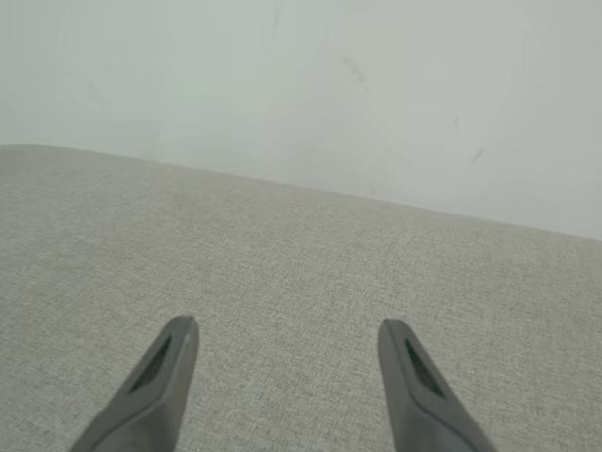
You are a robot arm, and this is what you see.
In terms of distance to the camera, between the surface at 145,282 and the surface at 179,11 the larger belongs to the surface at 179,11.
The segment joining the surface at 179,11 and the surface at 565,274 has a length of 56.0 cm.
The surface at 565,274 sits 28.9 cm from the camera.
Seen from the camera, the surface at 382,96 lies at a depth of 57.1 cm.
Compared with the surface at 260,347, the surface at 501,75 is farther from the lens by 28.9 cm.
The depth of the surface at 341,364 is 21.6 cm.
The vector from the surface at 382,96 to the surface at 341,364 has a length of 42.4 cm.
